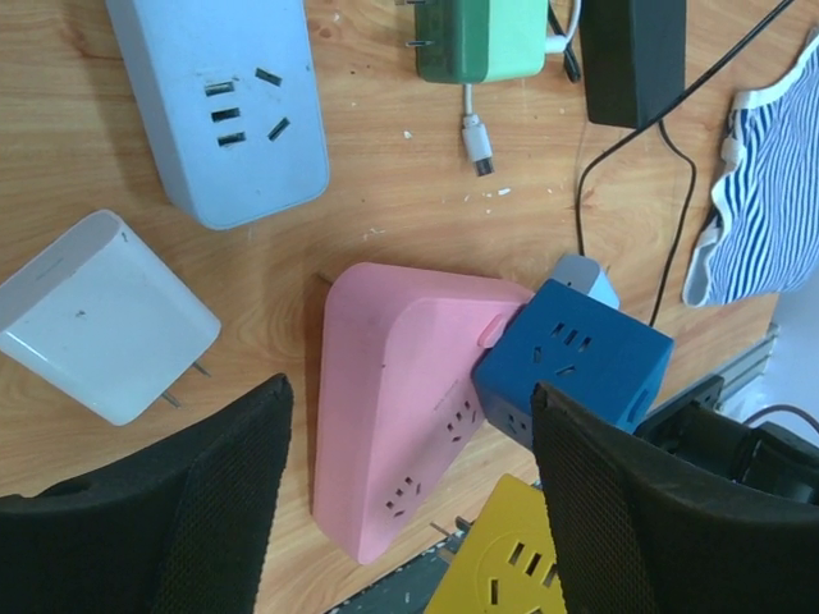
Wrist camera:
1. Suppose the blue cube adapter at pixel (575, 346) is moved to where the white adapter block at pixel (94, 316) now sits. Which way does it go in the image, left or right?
left
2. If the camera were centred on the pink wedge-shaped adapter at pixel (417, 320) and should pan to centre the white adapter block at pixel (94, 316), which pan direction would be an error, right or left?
right
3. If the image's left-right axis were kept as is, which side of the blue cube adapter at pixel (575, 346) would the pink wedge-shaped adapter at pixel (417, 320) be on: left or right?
left
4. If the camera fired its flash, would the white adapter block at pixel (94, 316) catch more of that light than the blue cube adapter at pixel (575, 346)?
yes
